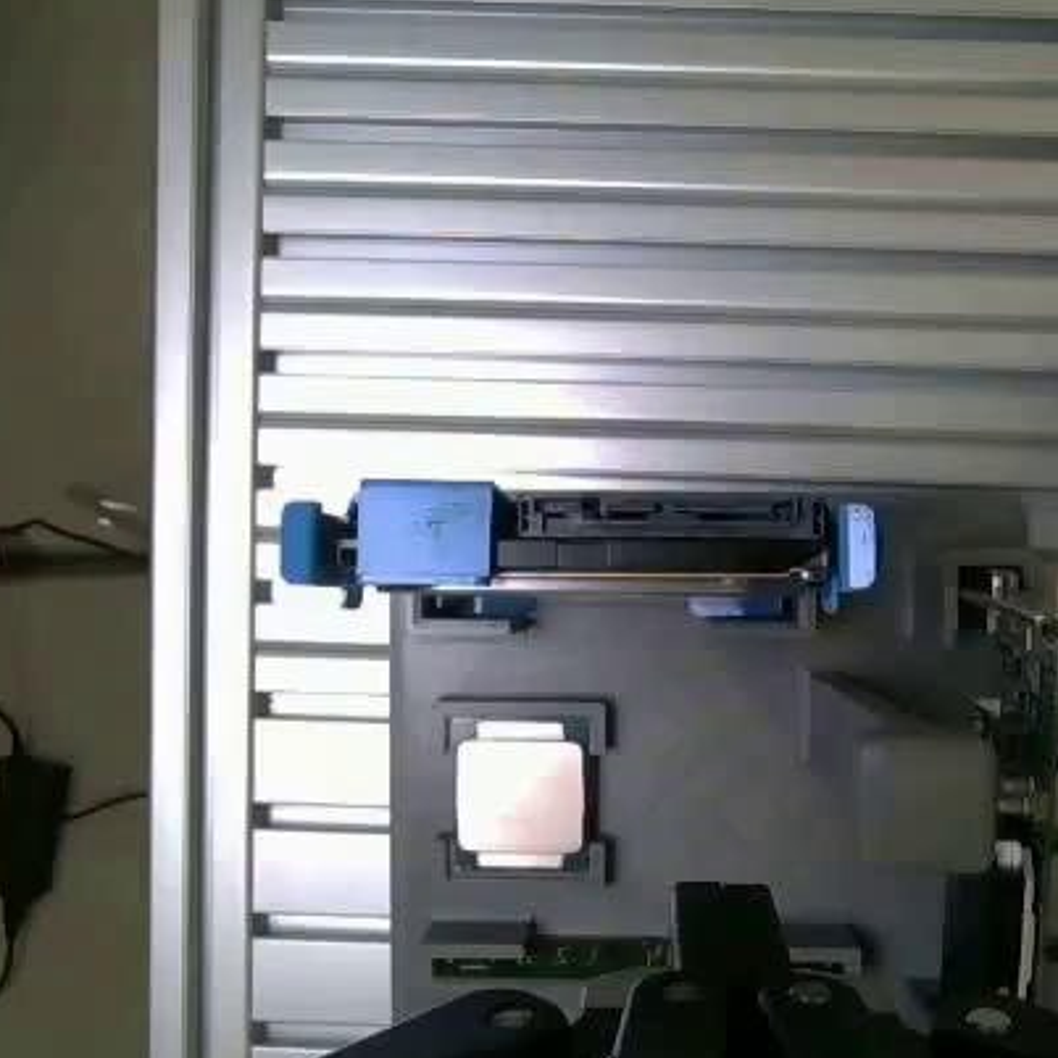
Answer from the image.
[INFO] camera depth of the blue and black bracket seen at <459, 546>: 20 cm
